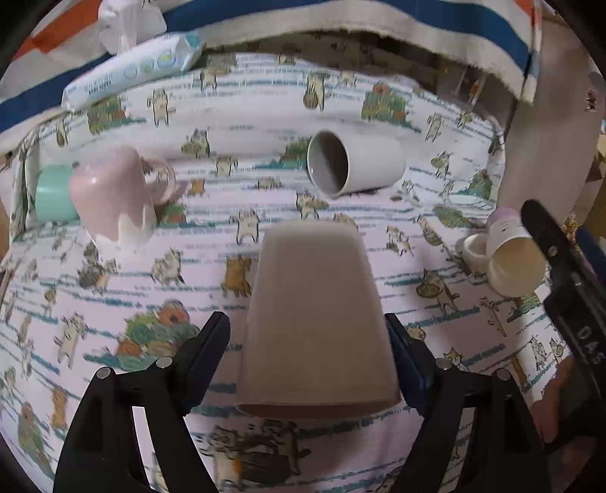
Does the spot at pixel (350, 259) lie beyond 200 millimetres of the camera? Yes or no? No.
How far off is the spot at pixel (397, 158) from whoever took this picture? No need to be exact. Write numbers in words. Two hundred sixty-three millimetres.
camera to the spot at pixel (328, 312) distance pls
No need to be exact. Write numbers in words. Ninety-two millimetres.
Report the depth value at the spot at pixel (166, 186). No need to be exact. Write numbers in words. Two hundred fifty millimetres.
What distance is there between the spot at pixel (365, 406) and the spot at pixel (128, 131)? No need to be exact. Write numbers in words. Three hundred sixty-six millimetres.
